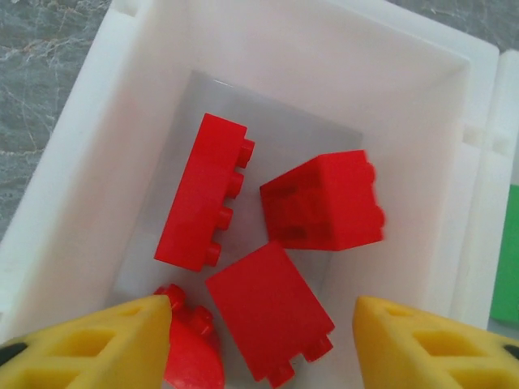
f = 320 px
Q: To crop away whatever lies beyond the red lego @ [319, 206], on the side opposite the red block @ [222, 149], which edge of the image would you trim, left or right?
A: Right
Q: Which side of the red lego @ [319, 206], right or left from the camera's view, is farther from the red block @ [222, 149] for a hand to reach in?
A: Right
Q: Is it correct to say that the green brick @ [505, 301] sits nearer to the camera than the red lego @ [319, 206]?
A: No
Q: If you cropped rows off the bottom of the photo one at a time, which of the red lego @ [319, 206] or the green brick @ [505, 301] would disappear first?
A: The green brick
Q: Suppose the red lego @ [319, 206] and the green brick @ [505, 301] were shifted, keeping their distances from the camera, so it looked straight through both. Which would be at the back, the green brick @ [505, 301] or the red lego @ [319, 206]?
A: The green brick
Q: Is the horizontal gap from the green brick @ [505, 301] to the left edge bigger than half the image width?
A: Yes
